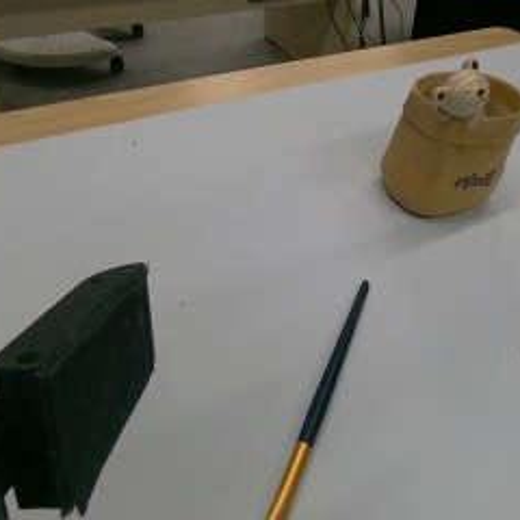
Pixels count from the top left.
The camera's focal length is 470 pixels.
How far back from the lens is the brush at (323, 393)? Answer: 229 mm
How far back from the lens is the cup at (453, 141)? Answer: 290 mm
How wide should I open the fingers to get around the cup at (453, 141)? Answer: 73 mm
